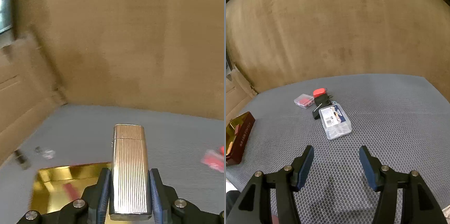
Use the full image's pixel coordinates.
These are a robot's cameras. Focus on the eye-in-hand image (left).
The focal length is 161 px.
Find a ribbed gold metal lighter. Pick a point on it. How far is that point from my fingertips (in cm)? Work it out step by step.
Where the fingertips would meet: pixel (129, 174), depth ≈ 13.1 cm
Ribbed gold metal lighter: pixel (129, 163), depth ≈ 11.7 cm
Ahead = object depth - fingertip depth = 11.7 - 13.1 = -1.4 cm
Right of the fingertips ≈ 0.0 cm
Down from the fingertips ≈ -1.2 cm
Distance = sqrt(ahead^2 + right^2 + down^2) = sqrt((-1.4)^2 + 0.0^2 + (-1.2)^2) = 1.8 cm
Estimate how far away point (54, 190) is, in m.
0.306
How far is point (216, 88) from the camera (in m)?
0.477
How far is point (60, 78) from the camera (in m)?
0.565
